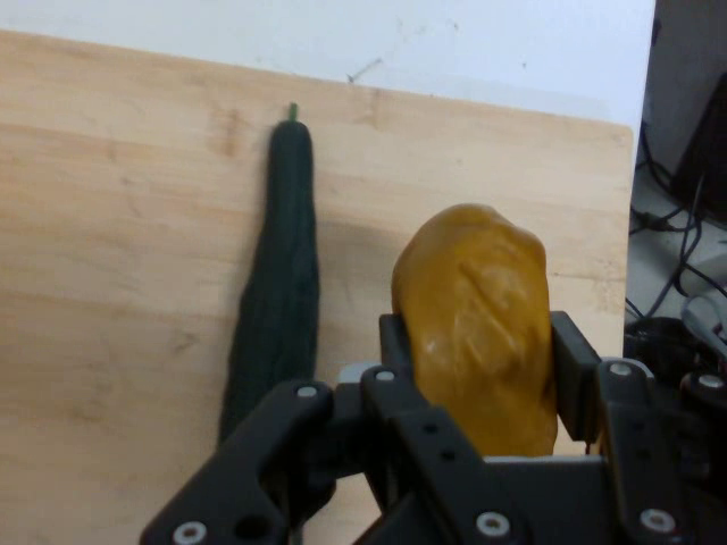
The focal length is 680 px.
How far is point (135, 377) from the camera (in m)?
0.285
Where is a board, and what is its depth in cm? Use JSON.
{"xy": [132, 150], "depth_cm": 30.6}
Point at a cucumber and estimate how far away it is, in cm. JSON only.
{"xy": [276, 329], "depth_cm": 27.2}
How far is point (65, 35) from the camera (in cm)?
32.5
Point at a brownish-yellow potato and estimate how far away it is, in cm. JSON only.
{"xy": [468, 283], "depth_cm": 18.4}
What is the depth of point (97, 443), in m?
0.278
